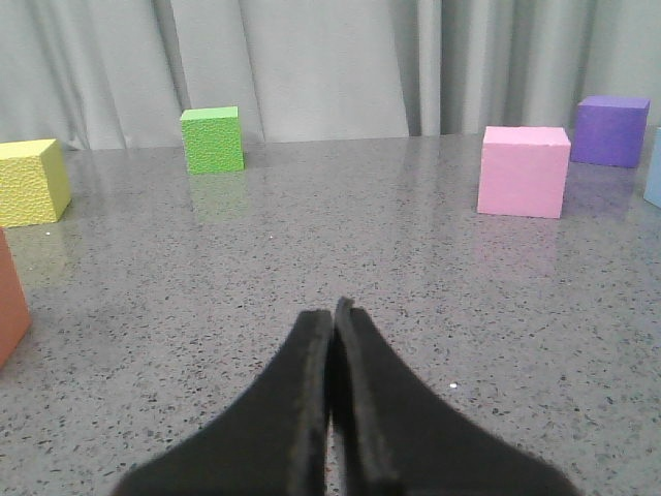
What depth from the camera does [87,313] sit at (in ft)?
0.99

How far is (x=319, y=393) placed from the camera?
0.09m

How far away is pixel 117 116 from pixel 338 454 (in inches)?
26.25

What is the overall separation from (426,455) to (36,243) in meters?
0.42

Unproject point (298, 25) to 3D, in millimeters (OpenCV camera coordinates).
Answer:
(-41, -252, 642)

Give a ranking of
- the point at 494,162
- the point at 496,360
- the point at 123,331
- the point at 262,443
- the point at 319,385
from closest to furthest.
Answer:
the point at 262,443
the point at 319,385
the point at 496,360
the point at 123,331
the point at 494,162

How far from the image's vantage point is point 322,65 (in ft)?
2.15

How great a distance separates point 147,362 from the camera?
25.7 cm

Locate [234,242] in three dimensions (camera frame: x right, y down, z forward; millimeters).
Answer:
(-74, 13, 388)

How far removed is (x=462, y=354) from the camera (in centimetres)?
25.1

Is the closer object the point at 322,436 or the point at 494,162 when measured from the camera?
the point at 322,436

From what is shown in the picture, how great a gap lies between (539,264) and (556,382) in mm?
118

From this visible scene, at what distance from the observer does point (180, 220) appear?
433 millimetres

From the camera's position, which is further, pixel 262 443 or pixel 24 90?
pixel 24 90

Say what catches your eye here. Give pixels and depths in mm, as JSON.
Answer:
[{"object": "yellow cube", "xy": [31, 183], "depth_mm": 424}, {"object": "green cube", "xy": [214, 140], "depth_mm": 547}]

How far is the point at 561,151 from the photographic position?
0.38 meters

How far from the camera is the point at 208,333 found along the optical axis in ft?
0.91

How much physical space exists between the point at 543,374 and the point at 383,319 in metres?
0.09
